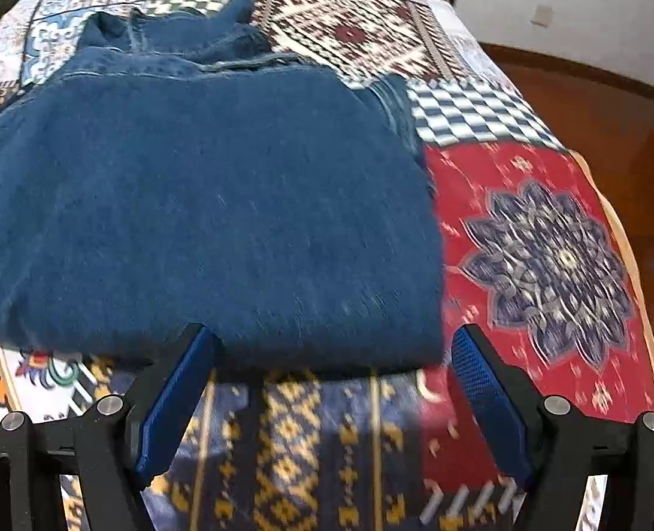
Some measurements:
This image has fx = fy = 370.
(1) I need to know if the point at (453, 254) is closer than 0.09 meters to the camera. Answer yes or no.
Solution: no
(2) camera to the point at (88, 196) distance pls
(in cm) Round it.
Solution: approximately 15 centimeters
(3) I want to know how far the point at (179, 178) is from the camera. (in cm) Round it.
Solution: approximately 16 centimeters
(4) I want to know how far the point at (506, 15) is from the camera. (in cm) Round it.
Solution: approximately 106 centimeters
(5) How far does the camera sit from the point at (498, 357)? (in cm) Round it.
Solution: approximately 9 centimeters
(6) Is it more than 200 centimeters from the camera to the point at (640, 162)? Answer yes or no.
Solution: no
